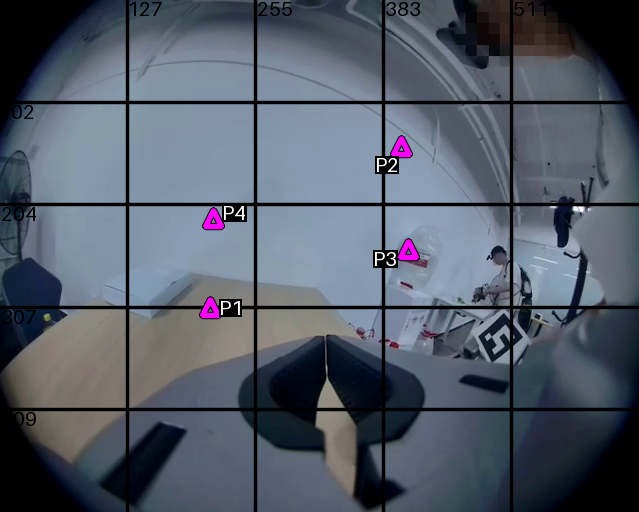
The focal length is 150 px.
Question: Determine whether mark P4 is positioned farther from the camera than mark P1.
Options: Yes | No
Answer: Yes

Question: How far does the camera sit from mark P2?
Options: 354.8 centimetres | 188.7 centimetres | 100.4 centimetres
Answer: 100.4 centimetres

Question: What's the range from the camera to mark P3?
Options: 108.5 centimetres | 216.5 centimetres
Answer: 108.5 centimetres

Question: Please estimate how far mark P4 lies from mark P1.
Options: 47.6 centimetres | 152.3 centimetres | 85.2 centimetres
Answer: 47.6 centimetres

